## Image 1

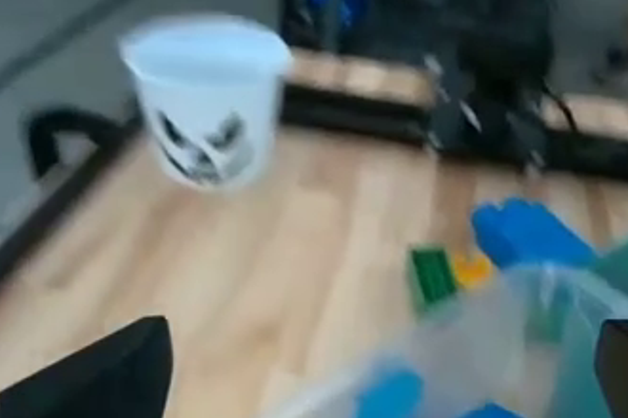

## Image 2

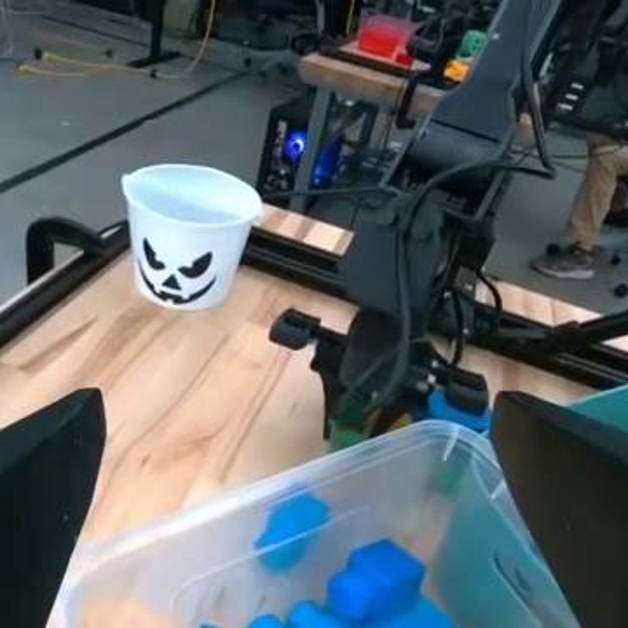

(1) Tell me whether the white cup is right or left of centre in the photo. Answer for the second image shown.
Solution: Left
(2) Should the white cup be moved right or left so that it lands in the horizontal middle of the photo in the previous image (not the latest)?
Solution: Right
